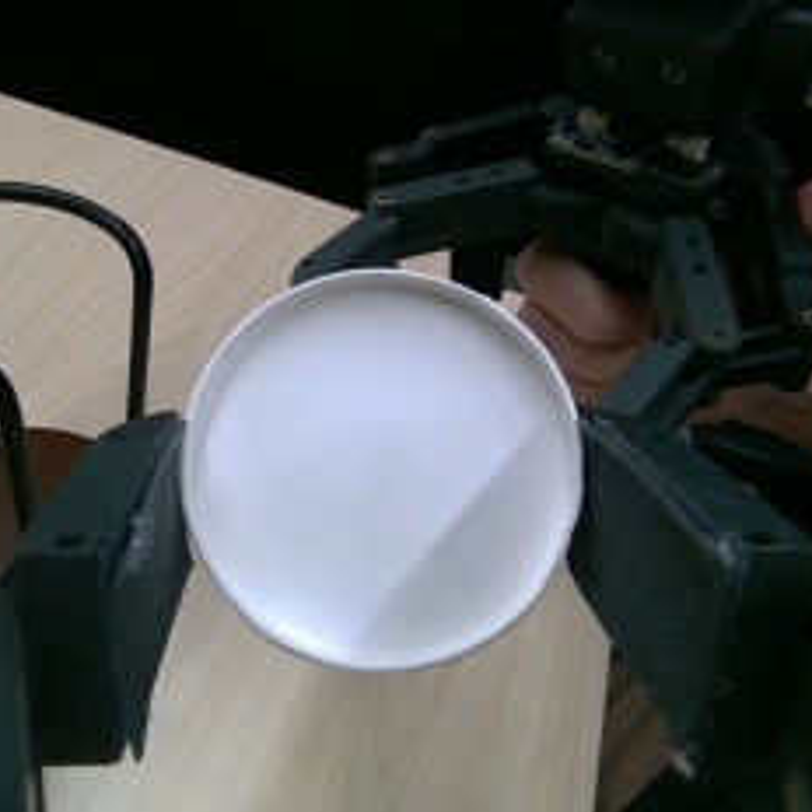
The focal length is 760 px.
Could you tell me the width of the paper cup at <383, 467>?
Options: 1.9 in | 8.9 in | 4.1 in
1.9 in
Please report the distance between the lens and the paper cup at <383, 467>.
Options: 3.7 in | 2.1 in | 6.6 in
3.7 in
